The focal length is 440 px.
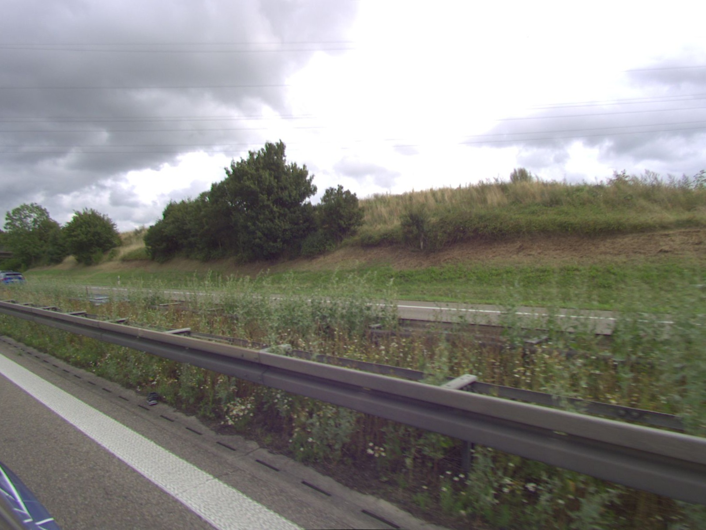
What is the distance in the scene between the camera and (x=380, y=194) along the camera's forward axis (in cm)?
4028

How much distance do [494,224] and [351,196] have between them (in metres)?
10.9

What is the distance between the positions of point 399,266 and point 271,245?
11029mm

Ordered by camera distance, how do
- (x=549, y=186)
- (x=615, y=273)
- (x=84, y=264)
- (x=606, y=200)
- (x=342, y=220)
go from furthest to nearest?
1. (x=84, y=264)
2. (x=342, y=220)
3. (x=549, y=186)
4. (x=606, y=200)
5. (x=615, y=273)

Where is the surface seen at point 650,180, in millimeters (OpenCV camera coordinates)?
(15161, -4164, 22216)

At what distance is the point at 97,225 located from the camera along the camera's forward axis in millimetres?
62315

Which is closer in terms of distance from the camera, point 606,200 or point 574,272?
point 574,272

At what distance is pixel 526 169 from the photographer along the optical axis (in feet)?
103

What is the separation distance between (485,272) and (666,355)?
58.1 ft

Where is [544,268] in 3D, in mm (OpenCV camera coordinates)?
(8314, 138, 19039)

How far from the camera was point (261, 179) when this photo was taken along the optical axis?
107 ft

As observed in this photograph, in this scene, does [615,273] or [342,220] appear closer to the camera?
[615,273]

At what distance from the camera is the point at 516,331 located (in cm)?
460

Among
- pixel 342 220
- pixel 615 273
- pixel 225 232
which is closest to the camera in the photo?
pixel 615 273

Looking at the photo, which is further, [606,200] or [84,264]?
[84,264]

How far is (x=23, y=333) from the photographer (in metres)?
9.72

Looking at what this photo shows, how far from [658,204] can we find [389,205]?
19.2 m

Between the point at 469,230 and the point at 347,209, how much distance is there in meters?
9.59

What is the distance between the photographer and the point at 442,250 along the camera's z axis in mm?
24291

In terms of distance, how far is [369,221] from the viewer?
33.0 meters

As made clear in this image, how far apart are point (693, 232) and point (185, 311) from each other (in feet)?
61.1

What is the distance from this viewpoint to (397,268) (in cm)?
2467

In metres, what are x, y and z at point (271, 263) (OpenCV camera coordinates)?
(-6.22, -0.16, 33.62)
